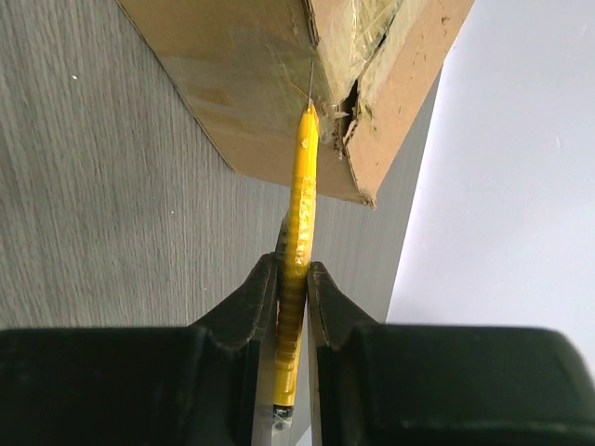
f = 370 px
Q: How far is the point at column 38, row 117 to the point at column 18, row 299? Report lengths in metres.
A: 0.086 m
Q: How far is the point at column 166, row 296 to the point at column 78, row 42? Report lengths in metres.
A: 0.160 m
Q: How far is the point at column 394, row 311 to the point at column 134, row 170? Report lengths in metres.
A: 0.800 m
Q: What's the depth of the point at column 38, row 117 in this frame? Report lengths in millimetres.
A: 156 mm
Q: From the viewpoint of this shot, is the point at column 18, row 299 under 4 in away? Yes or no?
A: no
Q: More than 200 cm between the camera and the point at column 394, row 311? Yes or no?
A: no
